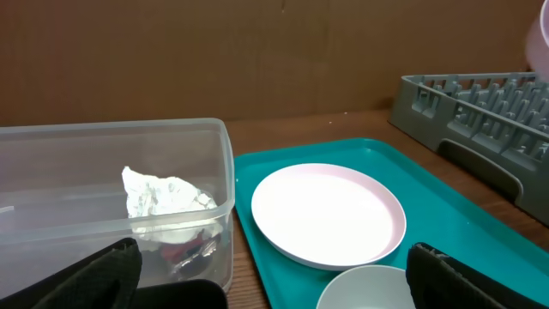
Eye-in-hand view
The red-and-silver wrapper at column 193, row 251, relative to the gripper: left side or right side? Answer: Left.
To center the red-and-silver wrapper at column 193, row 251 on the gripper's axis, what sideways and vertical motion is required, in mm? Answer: 66mm to the left; 98mm down.
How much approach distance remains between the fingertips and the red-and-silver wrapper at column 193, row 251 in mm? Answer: 98mm.
